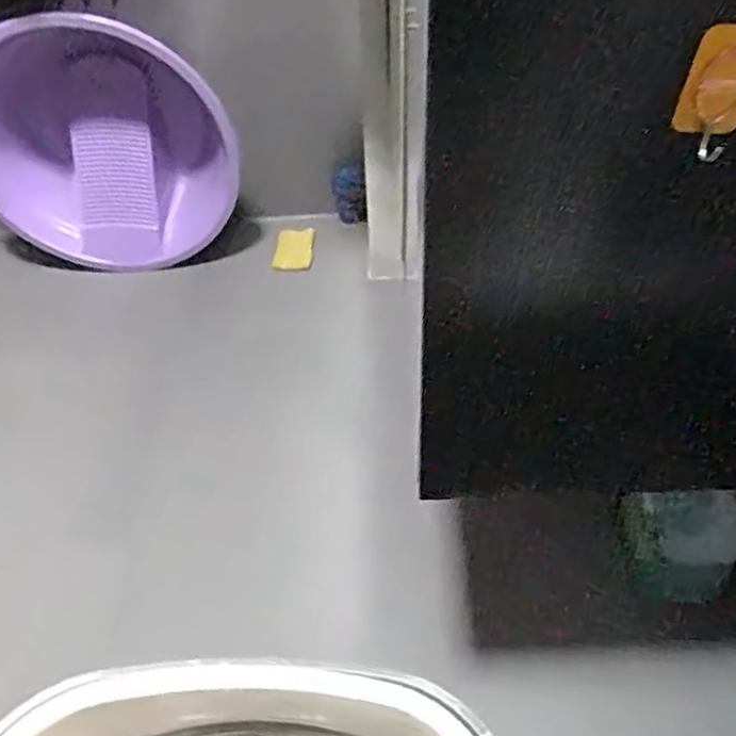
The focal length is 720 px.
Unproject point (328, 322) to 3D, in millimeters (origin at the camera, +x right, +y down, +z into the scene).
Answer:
(-80, -93, 1453)

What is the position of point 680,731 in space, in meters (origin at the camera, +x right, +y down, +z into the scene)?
(0.395, 0.460, 0.911)

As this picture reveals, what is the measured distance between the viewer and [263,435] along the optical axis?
58.82 inches

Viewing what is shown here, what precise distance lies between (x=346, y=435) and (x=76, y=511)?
1.859ft

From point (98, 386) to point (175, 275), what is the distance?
285 millimetres

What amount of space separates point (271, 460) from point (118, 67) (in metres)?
0.794

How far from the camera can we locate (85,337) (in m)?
1.527

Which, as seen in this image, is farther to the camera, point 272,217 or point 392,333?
point 272,217

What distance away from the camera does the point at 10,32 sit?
1.223m

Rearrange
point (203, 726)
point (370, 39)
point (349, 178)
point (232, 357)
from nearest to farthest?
point (203, 726)
point (370, 39)
point (349, 178)
point (232, 357)

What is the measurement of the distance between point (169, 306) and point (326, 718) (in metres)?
1.251

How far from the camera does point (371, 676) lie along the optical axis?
0.333 meters

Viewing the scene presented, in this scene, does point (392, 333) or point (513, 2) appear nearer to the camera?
point (513, 2)

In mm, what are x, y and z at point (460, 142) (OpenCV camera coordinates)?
(67, -163, 517)

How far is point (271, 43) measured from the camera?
116.9cm

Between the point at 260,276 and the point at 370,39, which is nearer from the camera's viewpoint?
the point at 370,39

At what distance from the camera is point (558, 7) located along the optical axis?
0.379 meters

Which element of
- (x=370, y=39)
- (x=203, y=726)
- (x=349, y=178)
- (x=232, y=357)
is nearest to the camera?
(x=203, y=726)

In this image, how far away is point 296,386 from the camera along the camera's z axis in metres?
1.494

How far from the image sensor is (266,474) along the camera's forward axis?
58.32 inches

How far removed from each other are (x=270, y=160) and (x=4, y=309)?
64.9 centimetres

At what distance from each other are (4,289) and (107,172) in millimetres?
358

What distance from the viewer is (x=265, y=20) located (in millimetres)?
1127
